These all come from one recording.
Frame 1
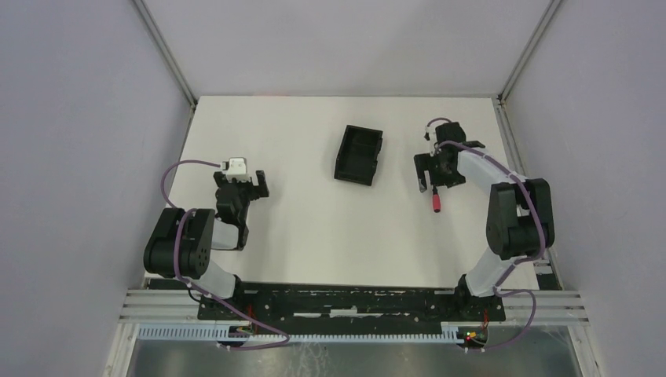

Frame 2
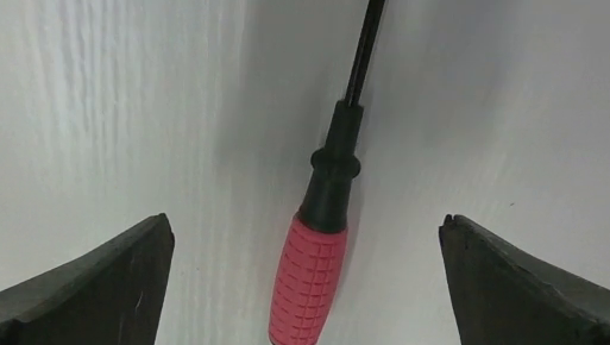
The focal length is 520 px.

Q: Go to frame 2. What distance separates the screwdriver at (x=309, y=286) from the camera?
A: about 181 millimeters
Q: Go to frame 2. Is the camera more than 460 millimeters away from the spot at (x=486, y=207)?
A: no
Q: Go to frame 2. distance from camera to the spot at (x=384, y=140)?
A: about 176 millimeters
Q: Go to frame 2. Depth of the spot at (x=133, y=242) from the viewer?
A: about 119 millimeters
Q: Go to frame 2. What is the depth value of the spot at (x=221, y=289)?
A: about 208 millimeters
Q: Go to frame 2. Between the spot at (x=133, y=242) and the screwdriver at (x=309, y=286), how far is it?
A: about 78 millimeters
